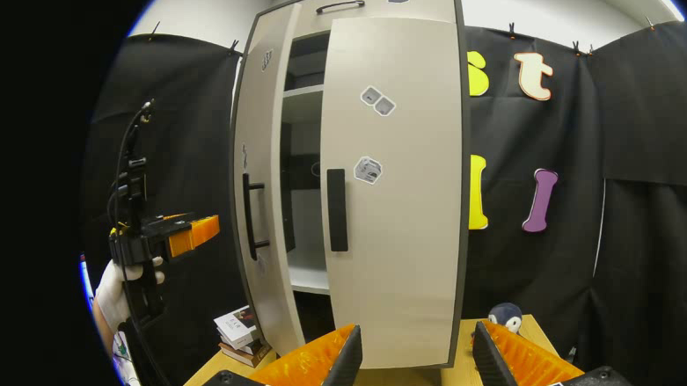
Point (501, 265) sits 90.7 cm from the camera.
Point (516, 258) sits 88.8 cm from the camera.
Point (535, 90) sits 79.8 cm from the camera.
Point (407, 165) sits 42.6 cm from the camera.
